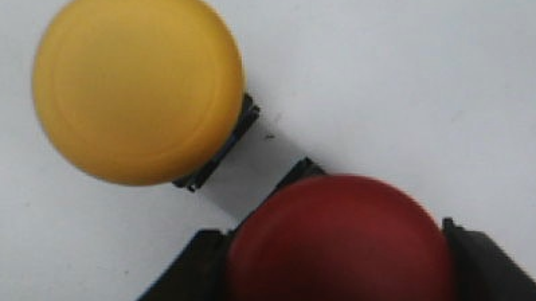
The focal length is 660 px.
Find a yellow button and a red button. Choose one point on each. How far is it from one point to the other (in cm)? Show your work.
Yellow button: at (137, 81), depth ≈ 12.0 cm
Red button: at (340, 297), depth ≈ 10.5 cm
Difference in the image plane ≈ 5.1 cm
Depth difference = 12.0 - 10.5 = 1.5 cm
Straight-line distance = √(difference in the image plane² + depth difference²) = √(5.1² + 1.5²) = 5.3 cm
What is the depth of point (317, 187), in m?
0.113
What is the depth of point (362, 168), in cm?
20.0
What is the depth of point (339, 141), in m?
0.200
